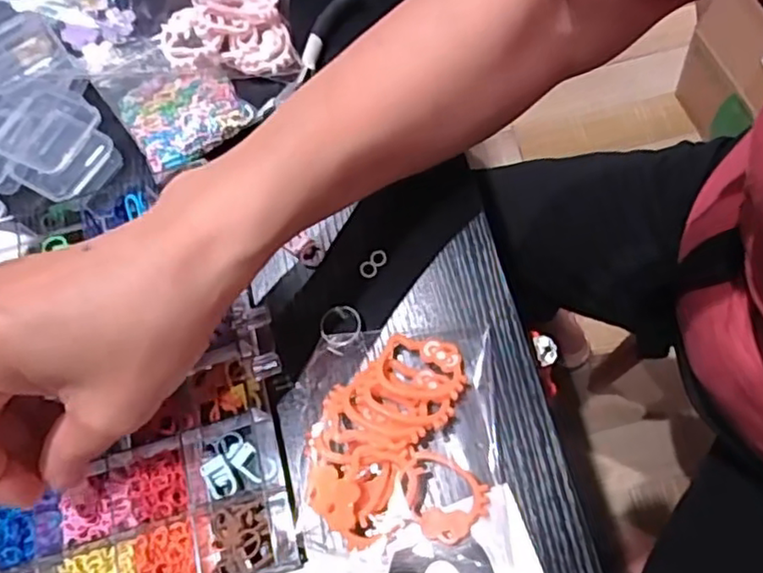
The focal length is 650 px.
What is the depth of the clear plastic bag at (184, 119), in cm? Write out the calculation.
Endpoints: (111, 72), (178, 173)
Real span ≈ 7.1 cm
Apparent span = √((178 - 111)² + (173 - 72)²) = 121 px
Depth = focal length · real span / apparent span = 650 · 7.1 / 121 = 38.1 cm
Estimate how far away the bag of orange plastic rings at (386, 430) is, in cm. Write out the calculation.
Endpoints: (395, 333), (395, 541)
Real span ≈ 9.4 cm
Apparent span = 541 - 333 = 208 px
Depth = focal length · real span / apparent span = 650 · 9.4 / 208 = 29.4 cm
